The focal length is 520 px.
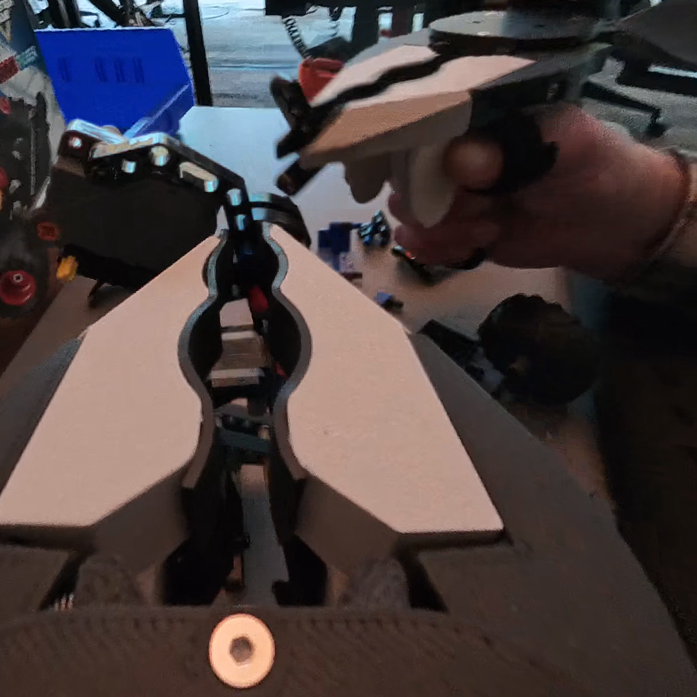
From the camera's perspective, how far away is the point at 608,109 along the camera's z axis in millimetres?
2152

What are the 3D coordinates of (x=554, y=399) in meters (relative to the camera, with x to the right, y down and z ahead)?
(0.095, 0.021, 0.285)

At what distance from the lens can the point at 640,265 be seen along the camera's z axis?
0.289 metres

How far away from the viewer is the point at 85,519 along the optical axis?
62 millimetres

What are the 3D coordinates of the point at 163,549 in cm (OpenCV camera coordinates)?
(-2.6, 2.7, 7.2)

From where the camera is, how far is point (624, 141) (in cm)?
25.6

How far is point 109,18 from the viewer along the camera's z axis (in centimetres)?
276.8

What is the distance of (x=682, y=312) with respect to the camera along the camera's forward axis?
313 millimetres

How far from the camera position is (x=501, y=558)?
69mm

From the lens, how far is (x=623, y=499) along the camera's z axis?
0.258 metres

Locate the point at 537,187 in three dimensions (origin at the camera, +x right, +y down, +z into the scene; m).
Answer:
(0.080, -0.074, 0.248)

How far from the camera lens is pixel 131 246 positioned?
132 mm

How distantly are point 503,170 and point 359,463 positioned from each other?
0.177m

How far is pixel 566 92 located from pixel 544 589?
0.642ft

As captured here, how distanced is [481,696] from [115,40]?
0.596m
